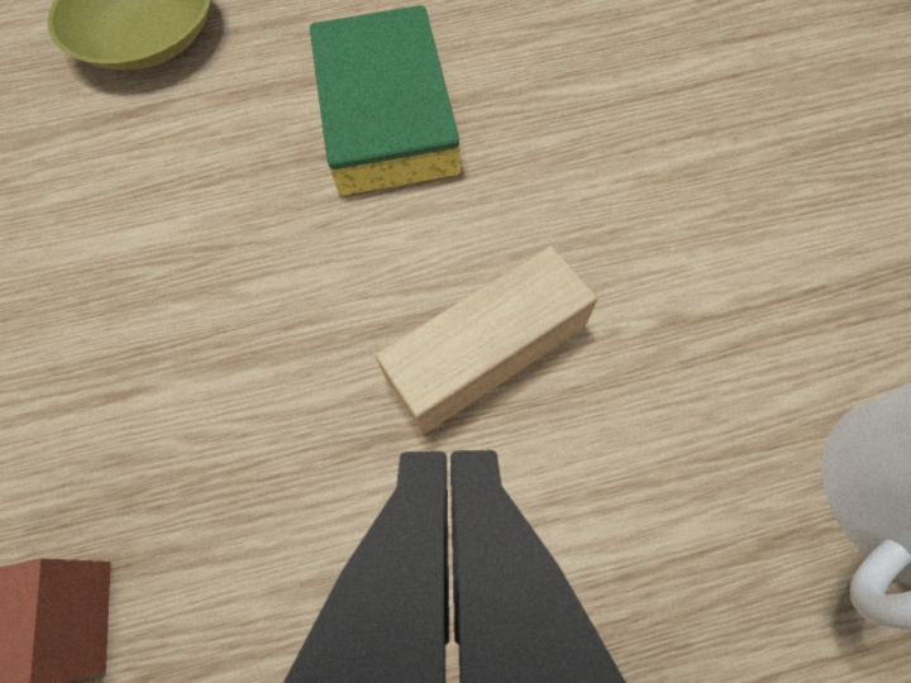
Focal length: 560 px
**Question:** I need to point straight at the sponge near (384, 100). How much left/right, how much up/down?
**Answer:** Left 32 mm and up 61 mm.

**Question:** If I'm the end effector, what's the offset to the bowl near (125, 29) from my fingertips?
**Answer:** Left 205 mm, up 99 mm and forward 329 mm.

**Question:** How far is the fingertip position from the block near (486, 338)?
**Answer:** 130 mm.

**Question:** Should the hand be moved left or right to match up with the block near (53, 620)?
**Answer:** Left.

**Question:** Which is more near to the fingers, point (208, 429) or point (33, 206)?
**Answer:** Point (208, 429).

**Question:** Should the hand be moved left or right to match up with point (774, 73)?
**Answer:** Right.

